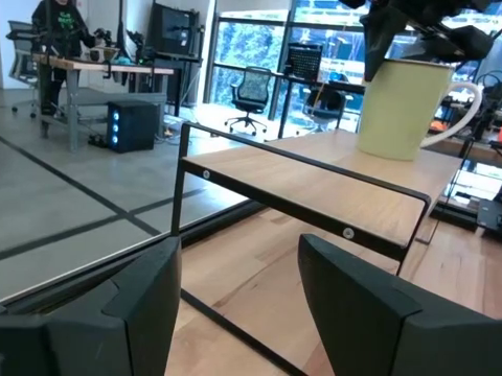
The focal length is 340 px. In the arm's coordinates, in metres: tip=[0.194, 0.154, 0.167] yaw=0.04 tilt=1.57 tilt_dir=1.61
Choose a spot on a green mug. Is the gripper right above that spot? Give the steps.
Green mug: at (409, 87)
Spot straight below the gripper: below the image
Offset right in the image ≈ 0.232 m
Offset up in the image ≈ 0.344 m
Image right, in the arm's axes = (cos(yaw), sin(yaw)) = (cos(0.04), sin(0.04)) = (0.999, 0.040)
Image up, in the arm's axes = (-sin(yaw), cos(yaw)) = (-0.040, 0.999)
Move = offset right × image right + offset up × image up = 0.232 × (0.999, 0.040) + 0.344 × (-0.040, 0.999) = (0.218, 0.353) m
New position = tip + move = (0.194, 0.154) + (0.218, 0.353) = (0.412, 0.507) m
Length of the move = √(0.218² + 0.353²) = 0.415 m
Lined up (within 0.02 m)? 0.415 ≥ 0.02, so no
